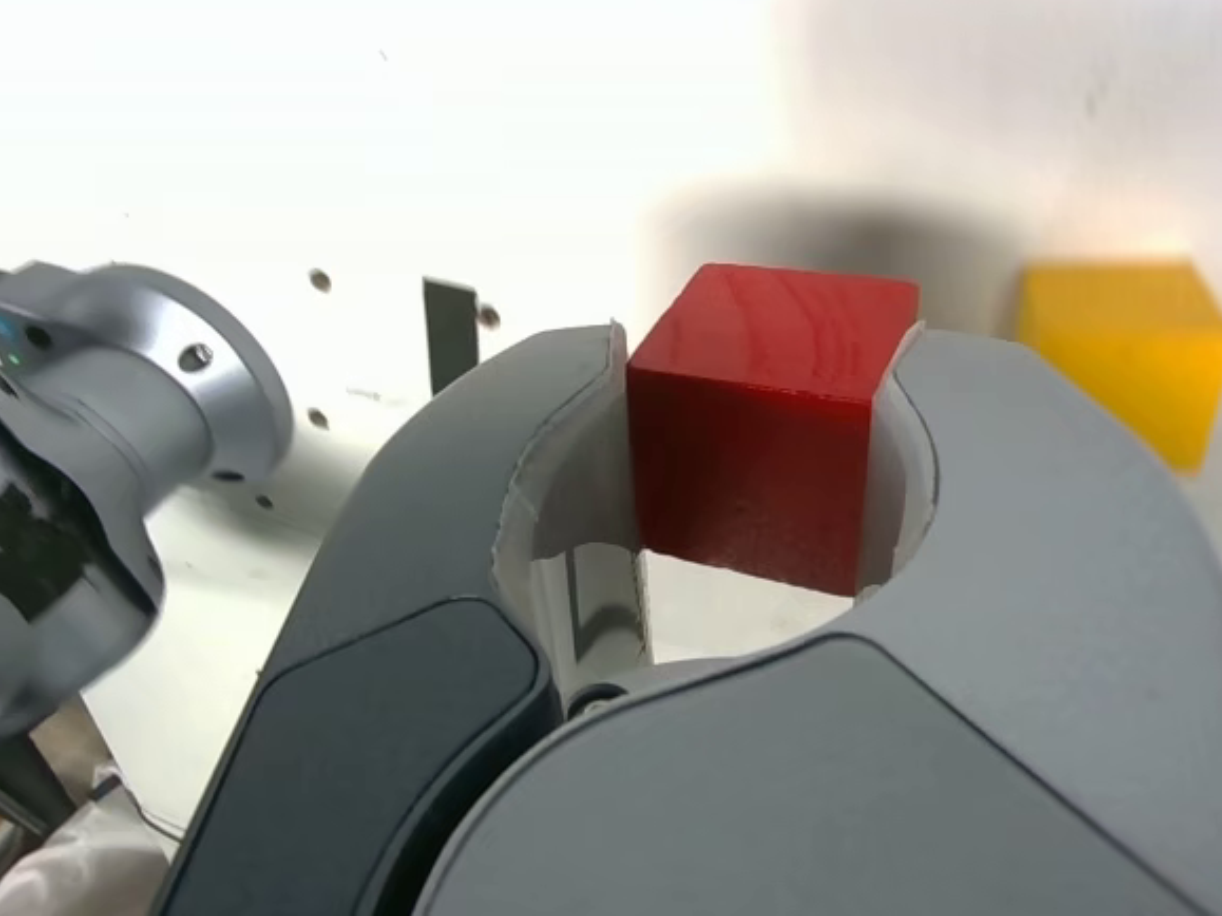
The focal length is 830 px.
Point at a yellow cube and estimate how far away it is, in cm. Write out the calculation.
Position in the image: (1128, 349)
Endpoints: (1054, 261), (1221, 397)
Span in the image = sqrt((1221 - 1054)^2 + (397 - 261)^2) = 215 px
Real span ≈ 5.3 cm
Depth = focal length * real span / span in the image = 830 * 5.3 / 215 = 20.5 cm
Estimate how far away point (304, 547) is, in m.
0.389
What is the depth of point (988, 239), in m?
0.223
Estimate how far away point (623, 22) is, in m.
0.215
